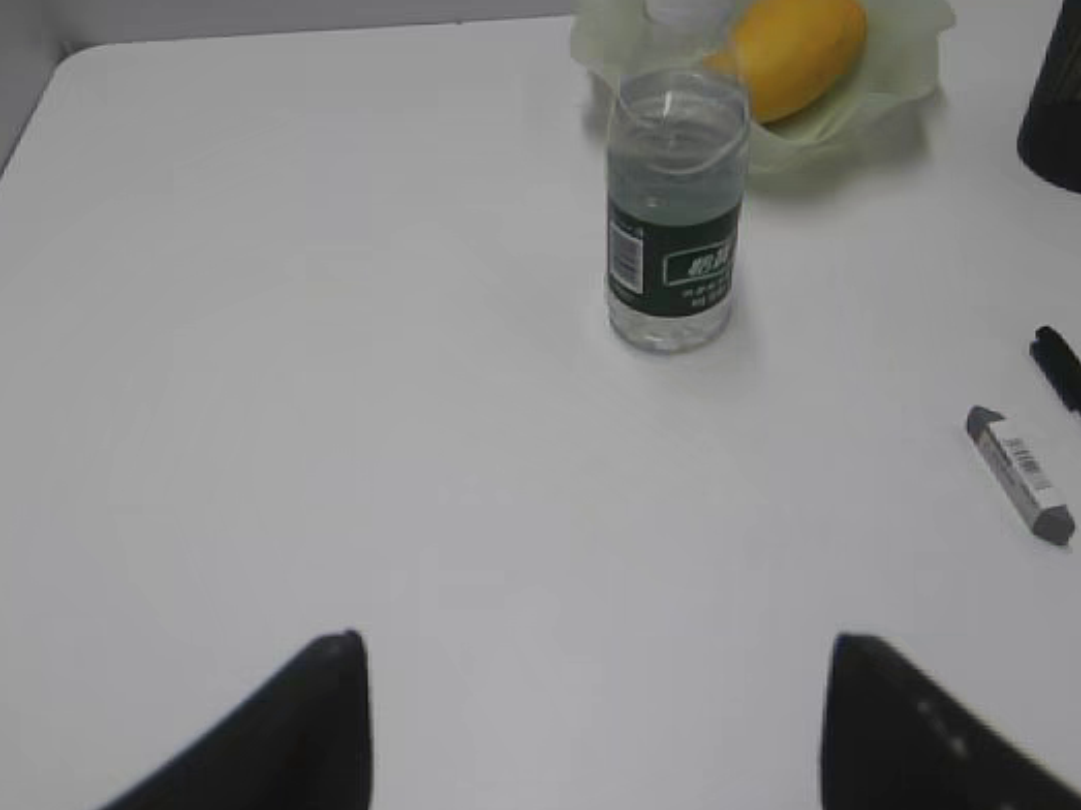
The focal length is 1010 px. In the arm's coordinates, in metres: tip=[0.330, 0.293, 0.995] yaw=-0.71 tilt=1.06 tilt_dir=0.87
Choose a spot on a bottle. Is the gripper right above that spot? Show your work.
Bottle: pixel (678, 131)
Going straight down, the gripper lands: below the picture
Offset right in the picture: about 0.033 m
Offset up in the picture: about 0.292 m
Picture right, in the arm's axes = (cos(yaw), sin(yaw)) = (cos(-0.71), sin(-0.71)) = (0.758, -0.652)
Picture up, in the arm's axes = (-sin(yaw), cos(yaw)) = (0.652, 0.758)
Move = offset right * picture right + offset up * picture up = 0.033 * (0.758, -0.652) + 0.292 * (0.652, 0.758) = (0.215, 0.200) m
Goal = tip + move = (0.330, 0.293) + (0.215, 0.200) = (0.545, 0.493) m
Length of the move = sqrt(0.215^2 + 0.200^2) = 0.294 m
Lined up (within 0.02 m)? 0.294 >= 0.02, so no
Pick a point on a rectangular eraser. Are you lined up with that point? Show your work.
Rectangular eraser: pixel (1013, 465)
Going straight down, the gripper lands: below the picture
Offset right in the picture: about 0.169 m
Offset up in the picture: about 0.206 m
Picture right, in the arm's axes = (cos(yaw), sin(yaw)) = (cos(-0.71), sin(-0.71)) = (0.758, -0.652)
Picture up, in the arm's axes = (-sin(yaw), cos(yaw)) = (0.652, 0.758)
Move = offset right * picture right + offset up * picture up = 0.169 * (0.758, -0.652) + 0.206 * (0.652, 0.758) = (0.262, 0.046) m
Goal = tip + move = (0.330, 0.293) + (0.262, 0.046) = (0.592, 0.339) m
Length of the move = sqrt(0.262^2 + 0.046^2) = 0.266 m
Lined up (within 0.02 m)? 0.266 >= 0.02, so no
